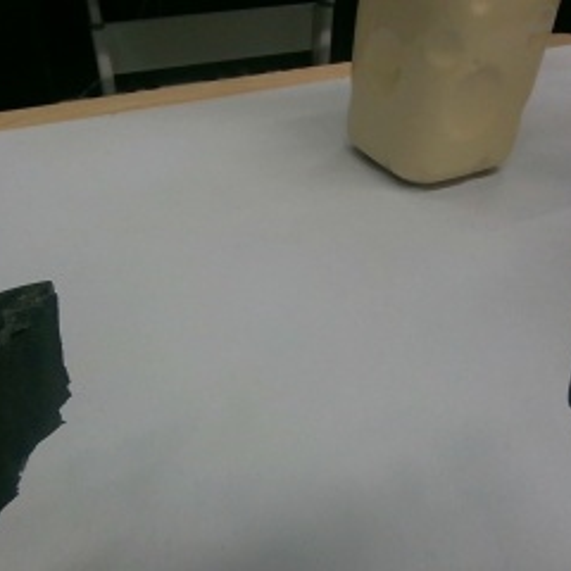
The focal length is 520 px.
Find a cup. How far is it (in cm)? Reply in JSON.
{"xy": [448, 82], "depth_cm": 25.6}
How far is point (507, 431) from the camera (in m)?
0.174
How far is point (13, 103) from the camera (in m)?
1.549
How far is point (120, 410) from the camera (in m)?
0.180
